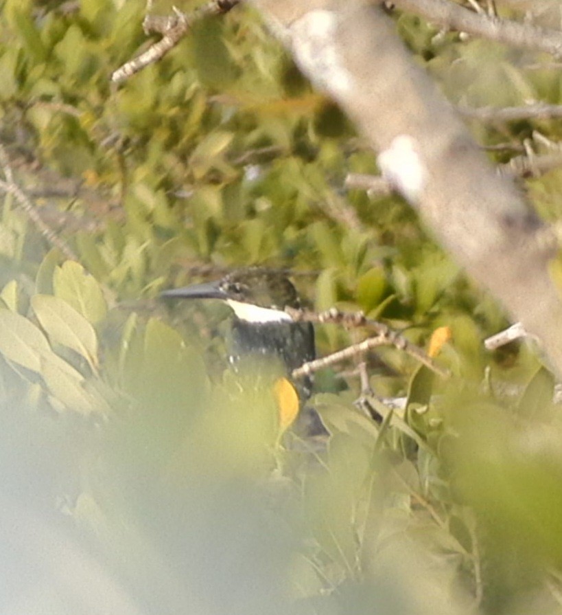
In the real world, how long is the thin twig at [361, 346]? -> 9.7 cm
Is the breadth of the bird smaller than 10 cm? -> Yes
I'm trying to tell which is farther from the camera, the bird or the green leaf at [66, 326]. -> The bird
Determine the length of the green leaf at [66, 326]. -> 5.0 cm
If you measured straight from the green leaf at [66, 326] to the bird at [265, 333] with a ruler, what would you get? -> 21.6 cm
